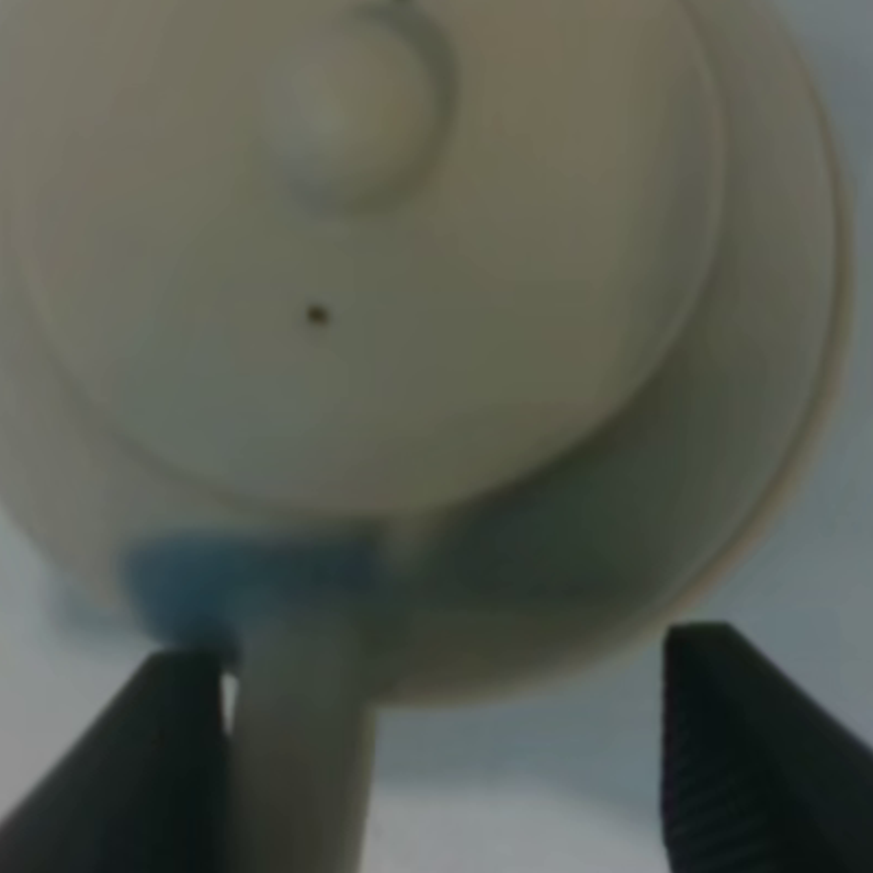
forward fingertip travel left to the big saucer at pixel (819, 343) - 5.9 cm.
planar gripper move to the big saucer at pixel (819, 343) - Right: 5.6 cm, up: 1.0 cm.
